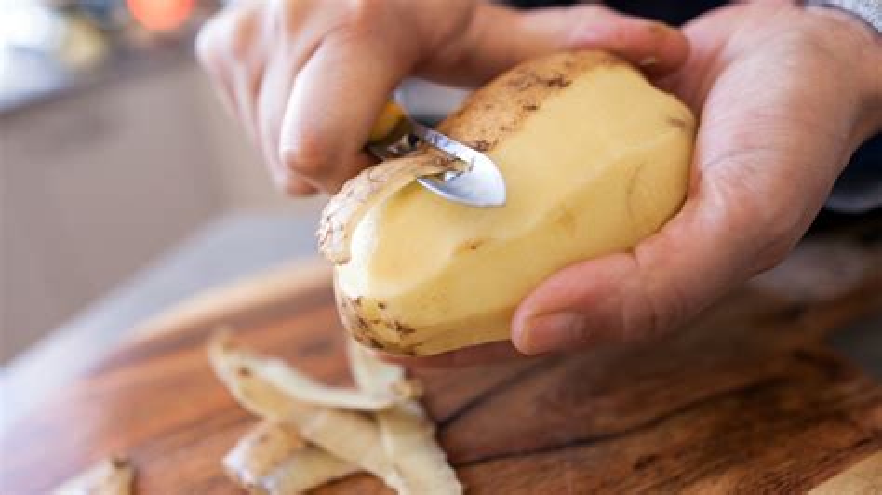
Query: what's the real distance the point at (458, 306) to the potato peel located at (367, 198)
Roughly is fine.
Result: about 43 mm
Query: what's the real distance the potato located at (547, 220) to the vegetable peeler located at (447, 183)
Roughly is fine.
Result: about 32 mm
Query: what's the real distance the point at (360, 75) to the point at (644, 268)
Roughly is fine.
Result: about 125 mm
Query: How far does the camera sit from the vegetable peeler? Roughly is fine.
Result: about 346 mm
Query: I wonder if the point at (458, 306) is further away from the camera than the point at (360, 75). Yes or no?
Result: no
